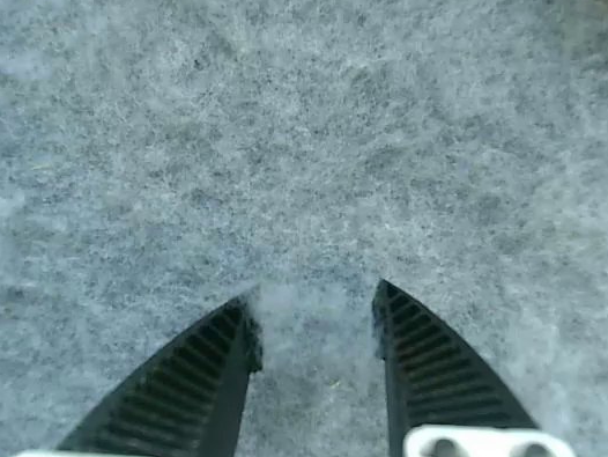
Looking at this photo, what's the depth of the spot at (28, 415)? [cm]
13.3
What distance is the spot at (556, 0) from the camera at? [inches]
5.2
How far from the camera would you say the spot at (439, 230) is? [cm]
13.1
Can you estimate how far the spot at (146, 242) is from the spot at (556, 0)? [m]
0.120
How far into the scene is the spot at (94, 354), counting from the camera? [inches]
5.2
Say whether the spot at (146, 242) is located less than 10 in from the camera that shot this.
Yep
